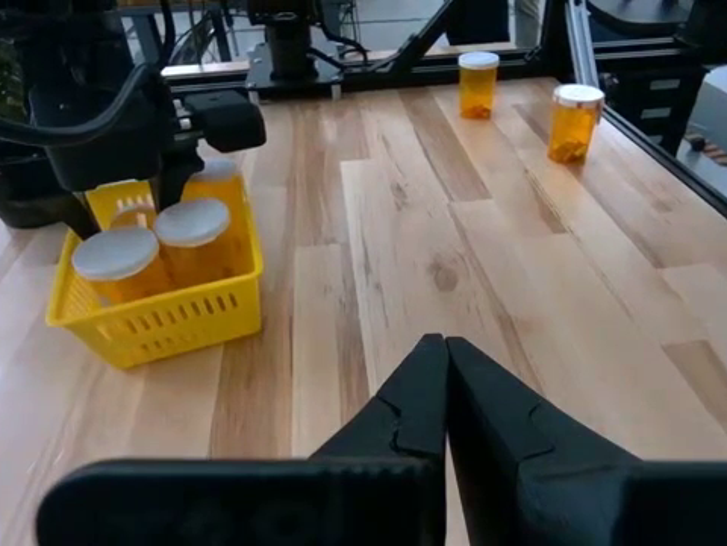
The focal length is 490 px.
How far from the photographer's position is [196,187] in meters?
0.345

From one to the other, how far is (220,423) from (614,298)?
26.4cm

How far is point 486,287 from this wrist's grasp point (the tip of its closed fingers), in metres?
0.246

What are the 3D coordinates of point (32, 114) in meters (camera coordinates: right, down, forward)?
(-0.160, -0.077, 0.252)

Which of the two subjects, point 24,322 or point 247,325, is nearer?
point 247,325

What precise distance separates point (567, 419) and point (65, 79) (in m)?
0.292

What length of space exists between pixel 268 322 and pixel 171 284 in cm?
6.5

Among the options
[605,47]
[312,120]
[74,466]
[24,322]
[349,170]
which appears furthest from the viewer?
[605,47]

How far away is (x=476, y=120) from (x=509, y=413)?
55.5 cm

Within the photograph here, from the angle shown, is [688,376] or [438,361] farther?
[688,376]

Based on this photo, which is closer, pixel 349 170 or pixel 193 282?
pixel 193 282

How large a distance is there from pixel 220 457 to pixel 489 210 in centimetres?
28.8

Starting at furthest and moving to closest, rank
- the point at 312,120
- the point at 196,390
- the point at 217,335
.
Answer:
1. the point at 312,120
2. the point at 217,335
3. the point at 196,390

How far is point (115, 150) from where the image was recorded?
24.8 cm

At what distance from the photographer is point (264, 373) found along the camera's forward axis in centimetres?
30.1

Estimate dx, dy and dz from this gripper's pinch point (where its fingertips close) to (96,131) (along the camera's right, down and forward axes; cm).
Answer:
(-13.7, -8.2, 11.8)

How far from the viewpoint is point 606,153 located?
48.7cm

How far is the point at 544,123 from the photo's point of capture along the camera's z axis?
553 millimetres

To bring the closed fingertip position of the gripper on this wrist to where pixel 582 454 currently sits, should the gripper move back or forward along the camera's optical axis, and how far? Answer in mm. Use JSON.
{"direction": "back", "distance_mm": 52}

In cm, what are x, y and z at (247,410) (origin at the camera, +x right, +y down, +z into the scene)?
(-6.4, 7.7, 28.1)

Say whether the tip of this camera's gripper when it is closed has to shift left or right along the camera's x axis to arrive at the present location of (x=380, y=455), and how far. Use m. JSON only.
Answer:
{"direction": "left", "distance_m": 0.017}

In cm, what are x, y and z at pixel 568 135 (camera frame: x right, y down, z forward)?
(20.1, -13.4, 46.4)

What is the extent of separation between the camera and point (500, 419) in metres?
0.066

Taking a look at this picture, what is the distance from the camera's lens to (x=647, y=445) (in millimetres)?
239

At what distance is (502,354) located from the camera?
0.295 meters

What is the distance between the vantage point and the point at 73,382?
1.010ft

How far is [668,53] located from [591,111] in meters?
0.355
